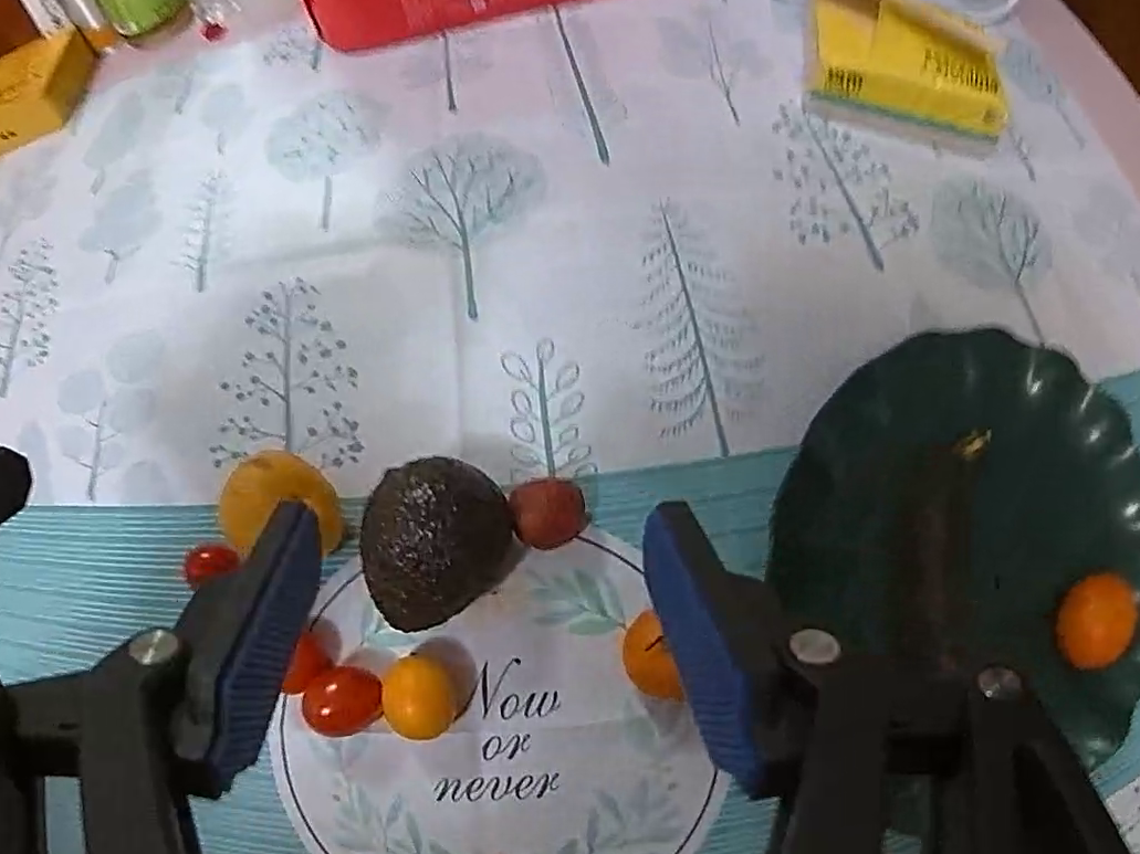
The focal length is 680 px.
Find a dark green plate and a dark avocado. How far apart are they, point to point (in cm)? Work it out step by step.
Dark green plate: at (1028, 526), depth ≈ 23.3 cm
Dark avocado: at (438, 531), depth ≈ 24.3 cm
Gap across the image ≈ 27.6 cm
Depth gap = 24.3 − 23.3 = 1.0 cm
Straight-line distance = √(gap across the image² + depth gap²) = √(27.6² + 1.0²) = 27.6 cm
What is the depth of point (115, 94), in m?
0.494
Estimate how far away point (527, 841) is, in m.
0.221
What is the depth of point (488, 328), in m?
0.334
